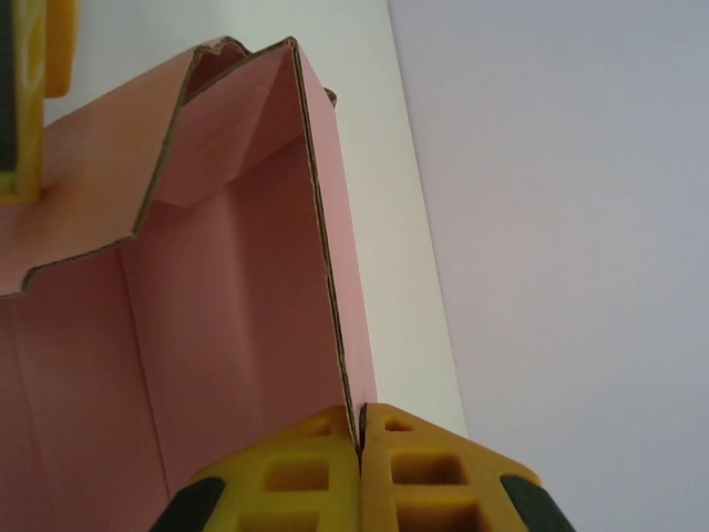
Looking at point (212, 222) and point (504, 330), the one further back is point (504, 330).
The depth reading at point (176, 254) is 16.0cm.
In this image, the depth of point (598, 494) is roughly 46.7cm.
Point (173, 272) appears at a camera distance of 16.0cm.
